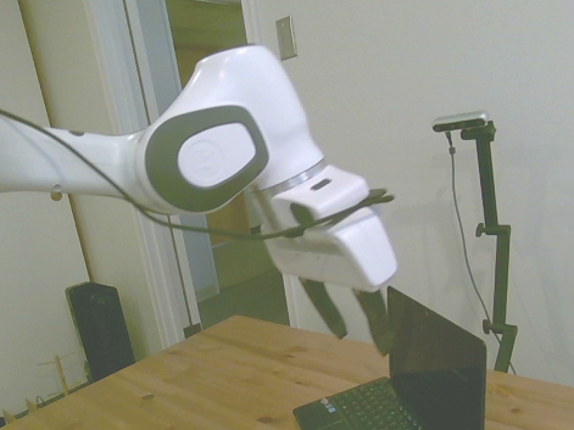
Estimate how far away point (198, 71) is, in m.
0.42
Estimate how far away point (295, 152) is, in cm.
44.9
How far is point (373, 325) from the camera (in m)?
0.50
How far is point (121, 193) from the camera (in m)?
0.49
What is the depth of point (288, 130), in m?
0.44
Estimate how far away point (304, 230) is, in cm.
48.1
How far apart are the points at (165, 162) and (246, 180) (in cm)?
7.3
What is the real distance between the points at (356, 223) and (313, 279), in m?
0.15
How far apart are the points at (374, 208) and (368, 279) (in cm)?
6.5
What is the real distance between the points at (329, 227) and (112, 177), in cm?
23.0
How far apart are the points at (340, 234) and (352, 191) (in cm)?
4.0
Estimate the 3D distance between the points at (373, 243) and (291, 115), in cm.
14.1
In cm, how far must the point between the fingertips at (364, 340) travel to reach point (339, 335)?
4.1
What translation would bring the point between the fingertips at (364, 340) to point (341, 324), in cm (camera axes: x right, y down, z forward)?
-2.5, -1.5, 3.0
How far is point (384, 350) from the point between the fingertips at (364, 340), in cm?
4.9
